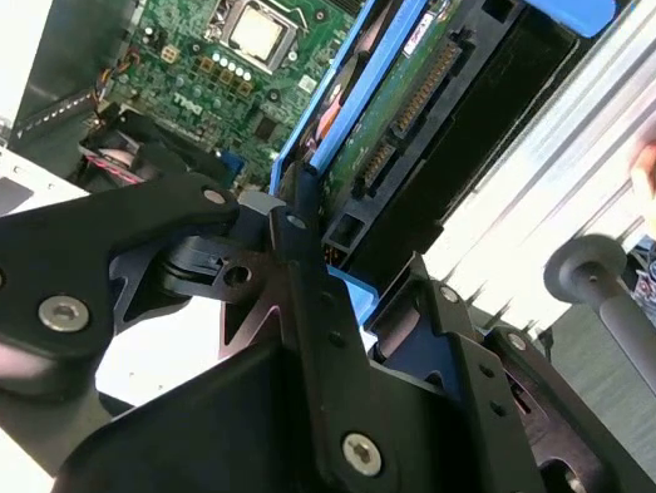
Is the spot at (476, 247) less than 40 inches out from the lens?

yes

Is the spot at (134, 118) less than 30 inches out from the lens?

yes

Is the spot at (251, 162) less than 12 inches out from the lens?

no

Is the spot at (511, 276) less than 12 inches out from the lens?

no

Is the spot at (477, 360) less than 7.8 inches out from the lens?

yes

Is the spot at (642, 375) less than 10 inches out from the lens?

no

